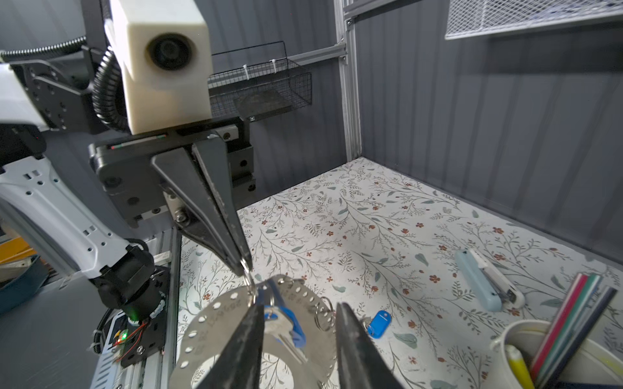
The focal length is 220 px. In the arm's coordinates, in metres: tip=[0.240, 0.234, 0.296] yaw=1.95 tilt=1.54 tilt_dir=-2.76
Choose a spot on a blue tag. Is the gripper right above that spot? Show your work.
Blue tag: pixel (299, 335)
Going straight down, the gripper lands: below the picture
Offset right in the picture ~ -0.004 m
Offset up in the picture ~ 0.010 m
Picture right, in the arm's axes = (cos(yaw), sin(yaw)) = (cos(1.95), sin(1.95)) = (-0.370, 0.929)
Picture up, in the arm's axes = (-sin(yaw), cos(yaw)) = (-0.929, -0.370)
Move = offset right * picture right + offset up * picture up = -0.004 * (-0.370, 0.929) + 0.010 * (-0.929, -0.370) = (-0.008, -0.007) m
Target = tip + move = (0.240, 0.234) + (-0.008, -0.007) = (0.232, 0.227) m
Distance to move = sqrt((-0.008)**2 + (-0.007)**2) = 0.011 m
Lined up (within 0.02 m)? 0.011 < 0.02, so yes
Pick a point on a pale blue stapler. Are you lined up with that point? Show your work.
Pale blue stapler: pixel (485, 283)
Going straight down, the gripper lands: below the picture
Offset right in the picture ~ 0.265 m
Offset up in the picture ~ 0.179 m
Picture right, in the arm's axes = (cos(yaw), sin(yaw)) = (cos(1.95), sin(1.95)) = (-0.370, 0.929)
Picture up, in the arm's axes = (-sin(yaw), cos(yaw)) = (-0.929, -0.370)
Move = offset right * picture right + offset up * picture up = 0.265 * (-0.370, 0.929) + 0.179 * (-0.929, -0.370) = (-0.264, 0.180) m
Target = tip + move = (0.240, 0.234) + (-0.264, 0.180) = (-0.024, 0.414) m
Distance to move = sqrt((-0.264)**2 + 0.180**2) = 0.320 m
Lined up (within 0.02 m)? 0.320 >= 0.02, so no
